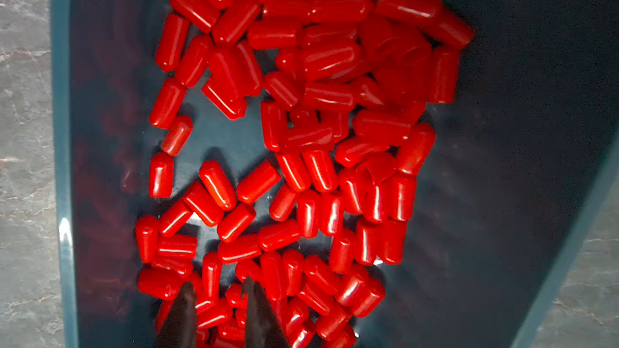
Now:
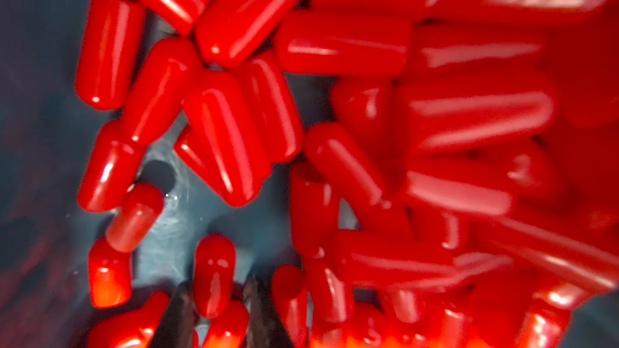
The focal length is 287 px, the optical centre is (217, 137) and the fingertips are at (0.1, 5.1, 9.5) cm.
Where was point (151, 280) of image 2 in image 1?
[183, 187]
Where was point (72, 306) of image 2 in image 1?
[139, 194]
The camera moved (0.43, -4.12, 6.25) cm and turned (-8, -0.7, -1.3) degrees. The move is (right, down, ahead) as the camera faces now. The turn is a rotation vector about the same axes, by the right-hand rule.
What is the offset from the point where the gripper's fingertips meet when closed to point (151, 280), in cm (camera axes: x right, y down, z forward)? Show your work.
Same point in image 1: (183, 187)
Lens distortion: small
Corrected for the turn = (183, 187) rotated by (8, 0.7, 1.3) degrees = (186, 146)
Shift in y = 146 - 280 = -134 px
Pixels from centre = 146 - 137 = 9 px
Depth = (focal length · move down - pixels from centre · move ahead) / shift = (287 · (-4.12) - 9 · 6.25) / (-134) = (-1182.44 - 56.25) / (-134) = -1238.69 / (-134) = 9.2 cm
Right of the camera ≈ -2.1 cm
Down from the camera ≈ 4.3 cm
From the fingertips = (right, down, depth) - fingertips = (-2.1, 4.3, 9.2) - (0.1, 5.1, 9.5) = (-2.2, -0.8, -0.3) cm
Is that point where the fingertips would close? maybe
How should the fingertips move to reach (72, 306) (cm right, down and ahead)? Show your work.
Same point in image 1: (139, 194)
Lens distortion: small
Corrected for the turn = (139, 194) rotated by (8, 0.7, 1.3) degrees = (143, 151)
Shift in y = 151 - 306 = -155 px
Pixels from centre = 151 - 137 = 14 px
Depth = (focal length · move down - pixels from centre · move ahead) / shift = (287 · (-4.12) - 14 · 6.25) / (-155) = (-1182.44 - 87.5) / (-155) = -1269.94 / (-155) = 8.2 cm
Right of the camera ≈ -4.2 cm
Down from the camera ≈ 4.5 cm
From the fingertips = (right, down, depth) - fingertips = (-4.2, 4.5, 8.2) - (0.1, 5.1, 9.5) = (-4.3, -0.6, -1.3) cm
Is that point where the fingertips would close? maybe
